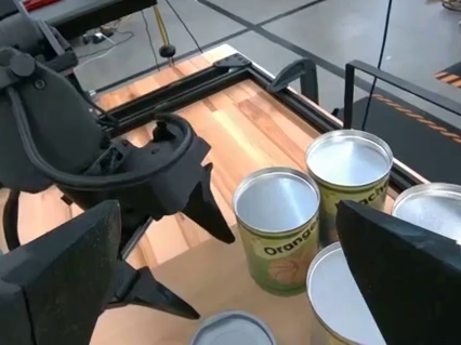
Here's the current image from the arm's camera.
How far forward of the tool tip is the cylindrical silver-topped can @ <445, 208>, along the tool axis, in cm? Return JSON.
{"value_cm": 11.5}
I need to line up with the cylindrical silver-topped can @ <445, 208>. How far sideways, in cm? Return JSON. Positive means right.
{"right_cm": 15.8}
